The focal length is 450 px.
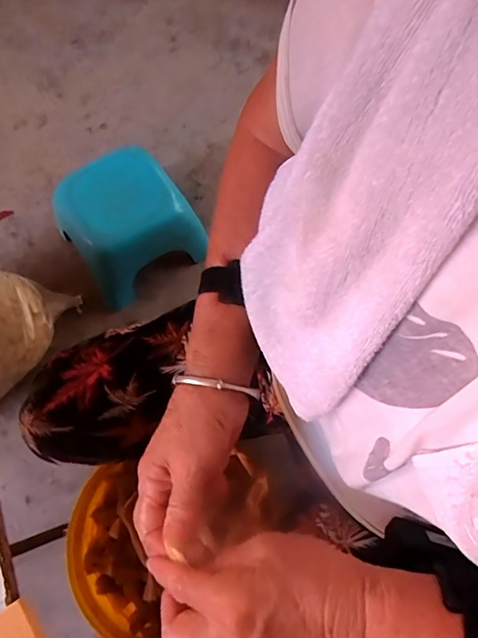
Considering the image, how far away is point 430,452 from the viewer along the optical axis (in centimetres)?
25.3

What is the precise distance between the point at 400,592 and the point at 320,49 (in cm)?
31.4

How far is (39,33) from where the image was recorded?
108.6 cm

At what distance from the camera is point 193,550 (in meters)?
0.316

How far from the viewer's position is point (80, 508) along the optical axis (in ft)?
1.872

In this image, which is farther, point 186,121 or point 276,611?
point 186,121

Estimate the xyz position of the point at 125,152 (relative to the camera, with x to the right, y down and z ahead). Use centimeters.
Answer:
(-21.0, -30.7, 83.7)

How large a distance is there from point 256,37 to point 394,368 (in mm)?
1097

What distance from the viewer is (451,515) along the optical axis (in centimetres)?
24.2

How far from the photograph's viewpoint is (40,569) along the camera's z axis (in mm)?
741

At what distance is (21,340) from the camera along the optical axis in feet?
2.457

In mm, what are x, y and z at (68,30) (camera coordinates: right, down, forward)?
(-413, -697, 1099)

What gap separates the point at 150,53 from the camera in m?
1.097

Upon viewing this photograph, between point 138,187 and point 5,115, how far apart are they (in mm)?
457

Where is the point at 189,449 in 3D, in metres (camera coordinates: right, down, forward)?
(-0.034, 0.090, 0.311)

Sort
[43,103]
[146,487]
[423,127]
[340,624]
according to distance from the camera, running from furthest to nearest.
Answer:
[43,103], [146,487], [340,624], [423,127]

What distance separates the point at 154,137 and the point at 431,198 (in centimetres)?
95.5

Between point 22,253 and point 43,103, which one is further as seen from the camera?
point 43,103

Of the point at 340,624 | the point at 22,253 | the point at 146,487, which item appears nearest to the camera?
the point at 340,624

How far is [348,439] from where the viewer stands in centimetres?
31.6

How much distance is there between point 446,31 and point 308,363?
0.192 m

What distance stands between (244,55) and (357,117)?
40.79 inches

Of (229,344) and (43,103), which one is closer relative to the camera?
(229,344)
